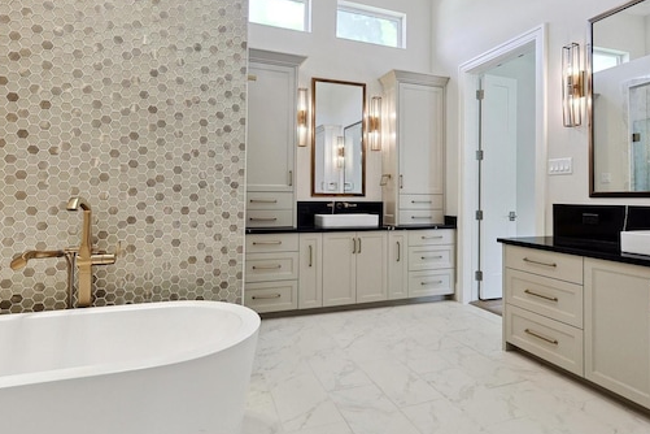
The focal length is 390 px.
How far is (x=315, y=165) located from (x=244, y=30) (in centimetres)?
237

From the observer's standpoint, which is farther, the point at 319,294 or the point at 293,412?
the point at 319,294

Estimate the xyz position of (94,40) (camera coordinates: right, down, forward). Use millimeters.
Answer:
(-1038, -799, 1830)

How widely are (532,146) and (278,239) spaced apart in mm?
3222

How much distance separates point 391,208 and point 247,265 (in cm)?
170

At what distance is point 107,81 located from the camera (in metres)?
1.85

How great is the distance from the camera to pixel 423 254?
4.18 meters

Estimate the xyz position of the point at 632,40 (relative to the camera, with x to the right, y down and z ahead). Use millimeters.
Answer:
(2018, -1153, 2381)

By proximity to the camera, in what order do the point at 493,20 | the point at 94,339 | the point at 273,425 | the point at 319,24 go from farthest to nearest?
1. the point at 319,24
2. the point at 493,20
3. the point at 273,425
4. the point at 94,339

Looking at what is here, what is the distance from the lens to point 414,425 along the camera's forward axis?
1.94 m

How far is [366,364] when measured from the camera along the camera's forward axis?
106 inches

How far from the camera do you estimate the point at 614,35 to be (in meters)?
2.50

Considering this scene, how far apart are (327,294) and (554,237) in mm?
2078

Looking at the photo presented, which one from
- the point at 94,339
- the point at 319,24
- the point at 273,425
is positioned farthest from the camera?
the point at 319,24

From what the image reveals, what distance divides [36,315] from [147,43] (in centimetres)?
126

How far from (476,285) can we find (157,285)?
3376mm

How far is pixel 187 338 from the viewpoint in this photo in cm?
171

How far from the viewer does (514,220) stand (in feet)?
14.3

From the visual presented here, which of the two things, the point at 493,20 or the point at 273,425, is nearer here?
the point at 273,425

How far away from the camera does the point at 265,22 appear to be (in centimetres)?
418

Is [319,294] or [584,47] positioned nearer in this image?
[584,47]

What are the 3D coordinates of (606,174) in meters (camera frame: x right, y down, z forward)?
(1.95, -0.29, 2.56)

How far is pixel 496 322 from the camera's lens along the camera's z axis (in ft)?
11.5
